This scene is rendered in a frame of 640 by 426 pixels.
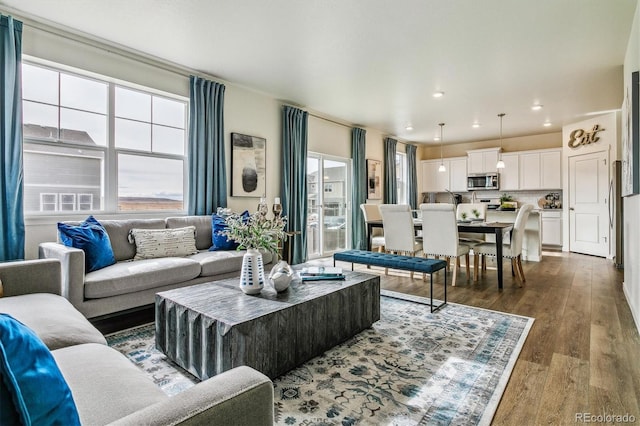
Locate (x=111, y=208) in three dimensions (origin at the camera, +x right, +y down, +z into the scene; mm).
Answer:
(-2209, -48, 3562)

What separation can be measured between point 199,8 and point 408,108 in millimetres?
3816

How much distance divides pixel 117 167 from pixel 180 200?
31.9 inches

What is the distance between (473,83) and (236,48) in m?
3.07

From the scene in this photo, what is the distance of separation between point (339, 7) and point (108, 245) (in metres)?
2.81

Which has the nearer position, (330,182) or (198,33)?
(198,33)

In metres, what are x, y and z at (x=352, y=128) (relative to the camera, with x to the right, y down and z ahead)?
(0.65, -1.70, 6.76)

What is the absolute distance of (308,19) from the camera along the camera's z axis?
2930mm

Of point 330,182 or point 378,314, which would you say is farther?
point 330,182

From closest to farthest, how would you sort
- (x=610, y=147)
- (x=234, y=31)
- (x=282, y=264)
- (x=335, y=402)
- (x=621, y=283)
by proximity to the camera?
(x=335, y=402) < (x=282, y=264) < (x=234, y=31) < (x=621, y=283) < (x=610, y=147)

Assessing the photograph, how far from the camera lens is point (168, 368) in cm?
209

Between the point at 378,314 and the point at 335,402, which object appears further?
the point at 378,314

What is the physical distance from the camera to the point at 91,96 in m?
3.45

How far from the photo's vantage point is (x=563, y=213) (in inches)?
271

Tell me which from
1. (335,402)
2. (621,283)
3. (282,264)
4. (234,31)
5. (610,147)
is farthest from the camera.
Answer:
(610,147)

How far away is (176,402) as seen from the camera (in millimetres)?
768

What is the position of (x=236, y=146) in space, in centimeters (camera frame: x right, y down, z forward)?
(-113, -90, 457)

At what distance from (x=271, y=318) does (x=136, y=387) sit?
88 cm

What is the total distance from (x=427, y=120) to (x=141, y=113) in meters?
4.91

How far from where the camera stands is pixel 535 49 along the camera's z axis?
11.4 feet

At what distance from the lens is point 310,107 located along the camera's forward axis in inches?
222

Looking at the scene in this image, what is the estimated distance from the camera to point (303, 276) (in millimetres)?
2658

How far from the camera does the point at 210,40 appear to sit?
3.31 m
